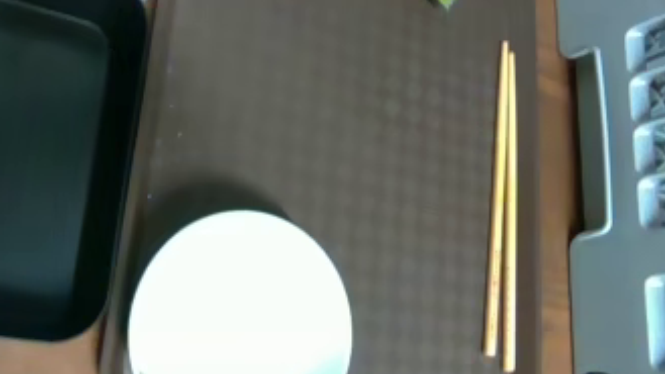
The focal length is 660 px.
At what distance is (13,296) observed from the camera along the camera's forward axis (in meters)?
0.306

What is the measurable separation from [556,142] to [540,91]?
0.042 meters

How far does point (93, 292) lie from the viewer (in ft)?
1.053

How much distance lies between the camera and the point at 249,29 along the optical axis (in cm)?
40.6

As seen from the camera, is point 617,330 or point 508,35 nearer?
point 617,330

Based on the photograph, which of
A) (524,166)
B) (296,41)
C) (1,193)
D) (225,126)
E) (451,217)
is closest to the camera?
(1,193)

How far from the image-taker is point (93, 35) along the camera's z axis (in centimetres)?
35.2

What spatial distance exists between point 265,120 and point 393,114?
0.099 metres

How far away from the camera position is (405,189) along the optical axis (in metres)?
0.450

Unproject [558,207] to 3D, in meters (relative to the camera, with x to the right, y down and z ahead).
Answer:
(0.172, 0.015, 0.532)

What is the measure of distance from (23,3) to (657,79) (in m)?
0.438

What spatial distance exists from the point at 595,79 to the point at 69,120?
411 millimetres

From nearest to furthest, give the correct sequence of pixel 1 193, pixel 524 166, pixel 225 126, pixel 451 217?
pixel 1 193 < pixel 225 126 < pixel 451 217 < pixel 524 166

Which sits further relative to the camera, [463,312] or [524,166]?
[524,166]

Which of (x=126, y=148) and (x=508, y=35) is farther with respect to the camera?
(x=508, y=35)

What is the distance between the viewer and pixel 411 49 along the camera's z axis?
0.478 meters

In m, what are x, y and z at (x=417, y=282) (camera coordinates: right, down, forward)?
(0.053, 0.062, 0.440)

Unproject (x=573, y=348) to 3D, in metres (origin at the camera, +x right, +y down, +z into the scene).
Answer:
(0.176, 0.120, 0.513)

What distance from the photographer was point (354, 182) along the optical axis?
42.8 cm

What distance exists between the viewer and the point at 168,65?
0.370 m

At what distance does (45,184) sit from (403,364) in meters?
0.242

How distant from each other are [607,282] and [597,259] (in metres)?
0.018

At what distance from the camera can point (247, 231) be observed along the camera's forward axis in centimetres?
34.2
